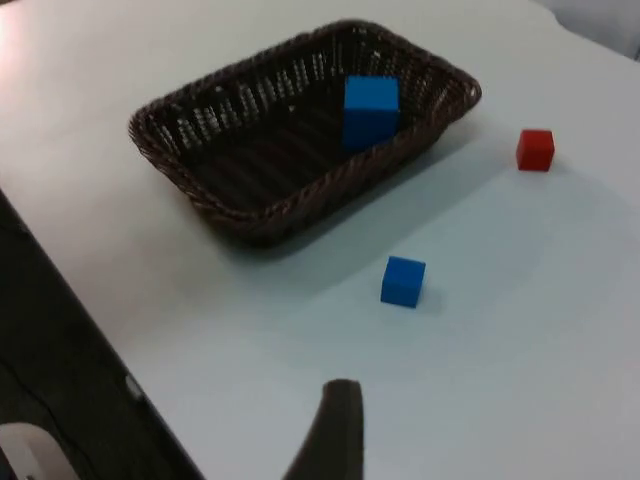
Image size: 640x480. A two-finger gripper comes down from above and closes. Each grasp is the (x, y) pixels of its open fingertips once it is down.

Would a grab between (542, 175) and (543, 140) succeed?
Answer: Yes

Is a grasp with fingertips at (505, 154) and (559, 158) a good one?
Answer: Yes

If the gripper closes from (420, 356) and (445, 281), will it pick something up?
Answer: No

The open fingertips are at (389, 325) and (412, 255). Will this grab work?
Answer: Yes

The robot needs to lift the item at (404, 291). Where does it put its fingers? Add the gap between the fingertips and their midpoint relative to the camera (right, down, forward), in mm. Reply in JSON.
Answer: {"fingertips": [[369, 282], [433, 295]], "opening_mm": 51, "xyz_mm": [65, 25, 483]}

